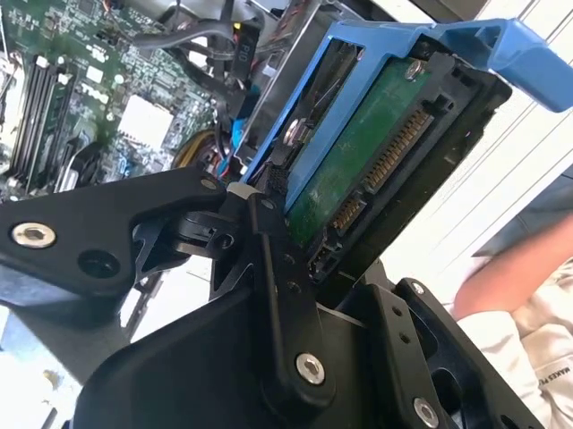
Compute the depth of pixel x=549, y=275 in camera coordinates. Give it in metres. Roughly is fine. Answer: roughly 0.58 metres
What's the camera's distance to pixel x=441, y=173, in metres? Roughly is fine. Answer: roughly 0.09 metres
From the camera's viewpoint, is pixel x=143, y=251 closer in than pixel x=271, y=179? (Y/N) Answer: Y
